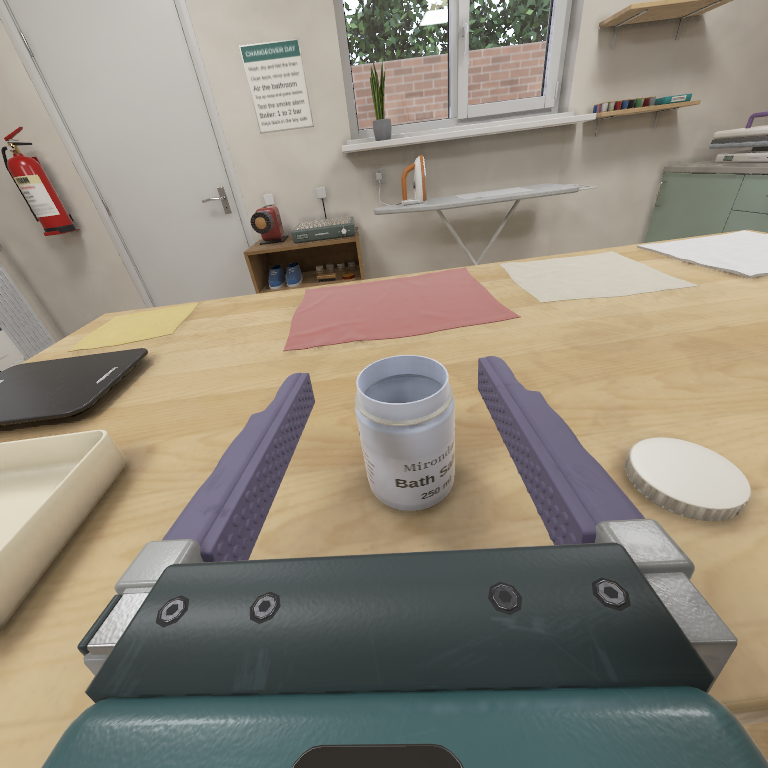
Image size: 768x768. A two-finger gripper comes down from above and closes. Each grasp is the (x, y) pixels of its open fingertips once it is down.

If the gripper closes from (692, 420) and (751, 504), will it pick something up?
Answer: No

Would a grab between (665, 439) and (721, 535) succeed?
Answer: Yes

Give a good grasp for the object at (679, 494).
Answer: [[612, 450], [767, 517]]

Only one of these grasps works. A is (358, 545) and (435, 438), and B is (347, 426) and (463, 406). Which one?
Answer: B

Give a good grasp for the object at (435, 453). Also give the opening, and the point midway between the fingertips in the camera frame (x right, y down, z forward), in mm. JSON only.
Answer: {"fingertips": [[346, 435], [468, 421]], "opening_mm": 84, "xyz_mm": [16, 30, 232]}

